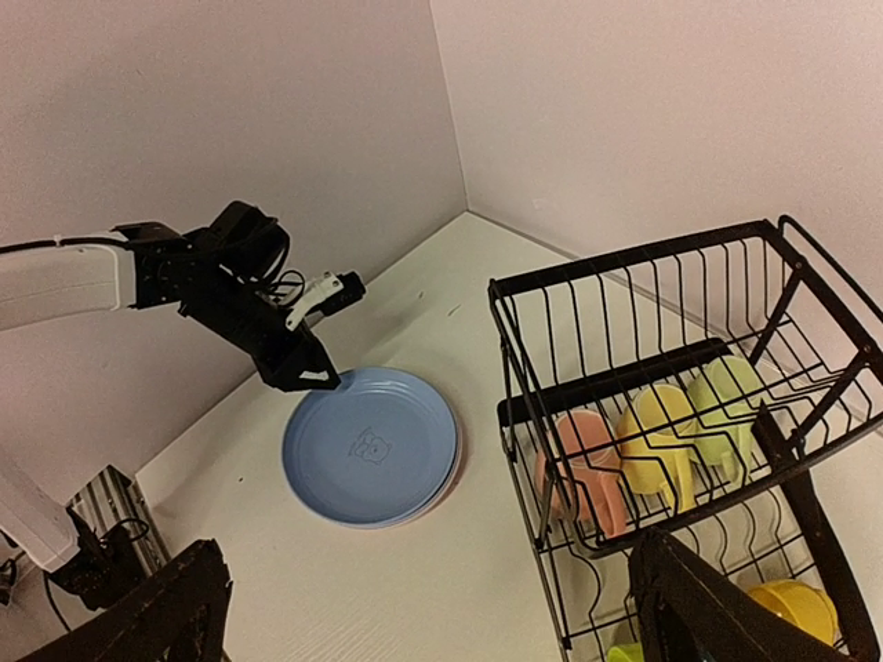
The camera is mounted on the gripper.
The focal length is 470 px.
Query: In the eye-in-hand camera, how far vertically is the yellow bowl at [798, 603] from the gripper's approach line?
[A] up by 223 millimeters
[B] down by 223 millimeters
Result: [B]
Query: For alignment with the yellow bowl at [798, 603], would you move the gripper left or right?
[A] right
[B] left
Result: [A]
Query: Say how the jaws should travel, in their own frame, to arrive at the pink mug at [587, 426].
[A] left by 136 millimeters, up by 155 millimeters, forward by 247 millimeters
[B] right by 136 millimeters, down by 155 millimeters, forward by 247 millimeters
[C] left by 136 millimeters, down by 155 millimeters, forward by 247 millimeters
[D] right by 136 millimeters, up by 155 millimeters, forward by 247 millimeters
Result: [B]
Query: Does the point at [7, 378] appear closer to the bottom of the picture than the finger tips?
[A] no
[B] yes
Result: [A]
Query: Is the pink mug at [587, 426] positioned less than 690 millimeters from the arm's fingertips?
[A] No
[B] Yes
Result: [B]
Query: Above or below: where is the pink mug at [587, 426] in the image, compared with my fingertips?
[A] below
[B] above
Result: [B]
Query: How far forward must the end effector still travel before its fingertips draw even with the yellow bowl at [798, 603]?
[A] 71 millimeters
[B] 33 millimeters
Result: [A]
